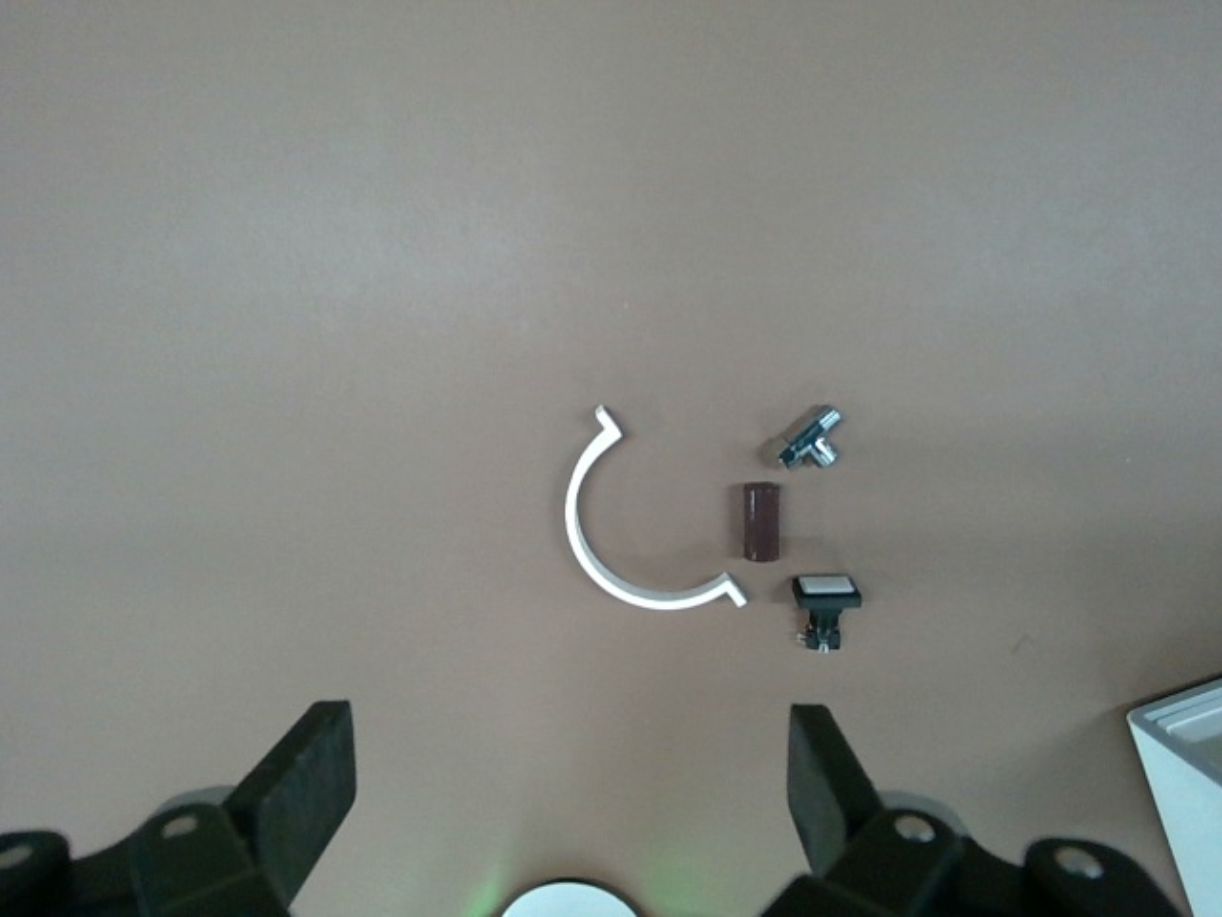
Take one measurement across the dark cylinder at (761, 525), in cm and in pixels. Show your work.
True size: about 6.4 cm
Opposite edges: (761, 482), (761, 560)
Size in pixels = 560 - 482 = 78 px
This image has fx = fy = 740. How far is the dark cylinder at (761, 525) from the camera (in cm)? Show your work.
Distance = focal length * true size / size in pixels = 740 * 6.4 / 78 = 60.7 cm
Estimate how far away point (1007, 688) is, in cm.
63.9
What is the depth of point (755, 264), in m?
0.58
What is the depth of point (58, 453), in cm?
62.6
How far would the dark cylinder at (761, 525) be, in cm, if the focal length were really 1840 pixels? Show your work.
Distance = focal length * true size / size in pixels = 1840 * 6.4 / 78 = 151.0 cm
